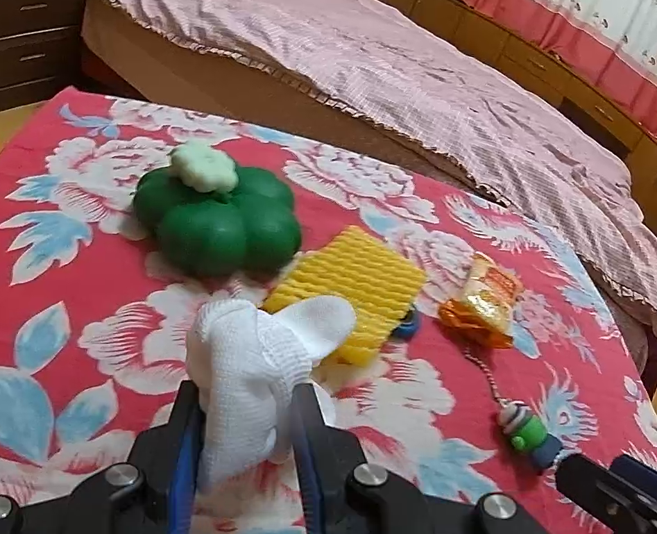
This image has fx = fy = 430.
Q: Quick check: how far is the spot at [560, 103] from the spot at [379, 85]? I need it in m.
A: 2.364
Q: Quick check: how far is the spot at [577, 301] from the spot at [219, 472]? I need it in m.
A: 0.385
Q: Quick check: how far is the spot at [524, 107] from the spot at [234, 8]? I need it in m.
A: 1.114
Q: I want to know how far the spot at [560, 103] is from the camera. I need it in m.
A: 2.486
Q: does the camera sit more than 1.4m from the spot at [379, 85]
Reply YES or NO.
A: NO
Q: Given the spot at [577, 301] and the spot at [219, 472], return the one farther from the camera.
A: spot at [577, 301]
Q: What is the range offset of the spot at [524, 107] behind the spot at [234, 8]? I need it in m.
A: 0.472
